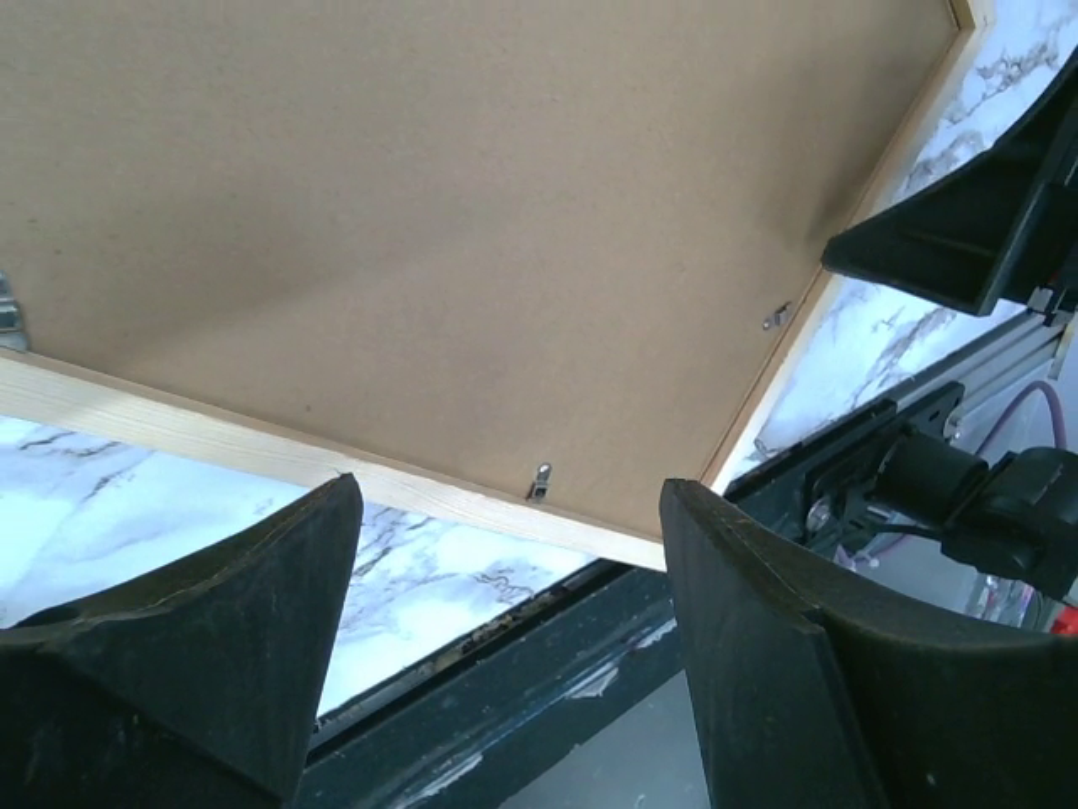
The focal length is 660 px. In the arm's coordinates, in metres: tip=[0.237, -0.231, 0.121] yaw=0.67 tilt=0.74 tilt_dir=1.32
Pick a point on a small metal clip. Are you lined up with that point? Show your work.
Small metal clip: pixel (541, 484)
Where the gripper would land if it went straight down: (343, 357)
Error right in the image ~ 0.083 m
Error up in the image ~ -0.082 m
Image right, in the arm's axes = (cos(yaw), sin(yaw)) = (cos(0.67), sin(0.67)) = (0.784, 0.621)
Image up, in the arm's axes = (-sin(yaw), cos(yaw)) = (-0.621, 0.784)
Move = error right * image right + error up * image up = 0.083 * (0.784, 0.621) + (-0.082) * (-0.621, 0.784) = (0.116, -0.013) m
Goal = tip + move = (0.237, -0.231) + (0.116, -0.013) = (0.353, -0.244) m
Length of the move = sqrt(0.116**2 + (-0.013)**2) = 0.117 m
Lined up (within 0.02 m)? 0.117 >= 0.02, so no
